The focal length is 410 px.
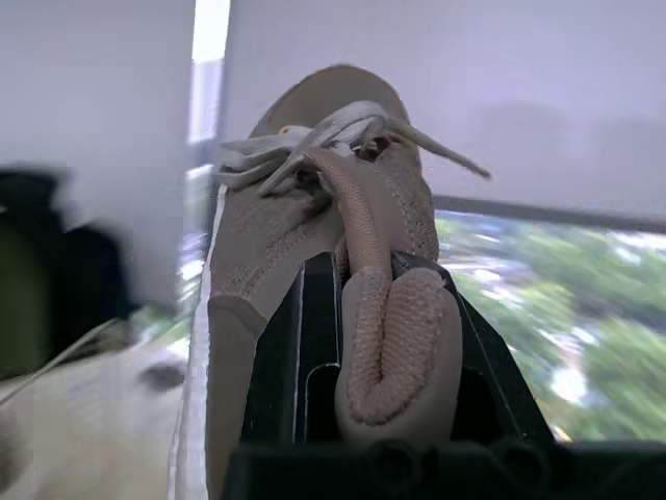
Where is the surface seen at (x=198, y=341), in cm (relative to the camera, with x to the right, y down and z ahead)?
(-4.2, 2.8, 12.5)

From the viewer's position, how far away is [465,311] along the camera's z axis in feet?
0.228

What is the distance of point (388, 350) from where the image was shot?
0.205 ft

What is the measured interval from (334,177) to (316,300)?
0.042 m

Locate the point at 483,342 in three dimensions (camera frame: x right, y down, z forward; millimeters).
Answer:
(24, 15, 66)

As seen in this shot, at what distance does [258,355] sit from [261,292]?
0.053 m

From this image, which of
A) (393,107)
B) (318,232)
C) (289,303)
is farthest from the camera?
(393,107)

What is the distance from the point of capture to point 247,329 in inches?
4.36

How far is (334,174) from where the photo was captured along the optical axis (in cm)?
10.3

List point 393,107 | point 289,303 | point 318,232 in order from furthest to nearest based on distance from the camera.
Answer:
1. point 393,107
2. point 318,232
3. point 289,303

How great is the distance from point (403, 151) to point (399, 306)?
0.271 ft

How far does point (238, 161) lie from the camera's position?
149 millimetres

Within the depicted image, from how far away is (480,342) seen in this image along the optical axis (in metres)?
0.065

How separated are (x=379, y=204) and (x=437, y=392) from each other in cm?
5.2

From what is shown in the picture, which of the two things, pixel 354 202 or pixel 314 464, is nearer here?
pixel 314 464

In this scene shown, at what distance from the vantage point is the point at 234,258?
0.127 meters

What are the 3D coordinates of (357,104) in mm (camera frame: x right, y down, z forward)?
(8, -51, 143)

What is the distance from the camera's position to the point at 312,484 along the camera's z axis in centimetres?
4.8

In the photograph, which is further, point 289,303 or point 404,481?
point 289,303

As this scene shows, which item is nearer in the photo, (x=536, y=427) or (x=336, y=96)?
(x=536, y=427)

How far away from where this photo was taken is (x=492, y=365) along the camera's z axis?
0.062 metres

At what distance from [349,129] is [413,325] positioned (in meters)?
0.089
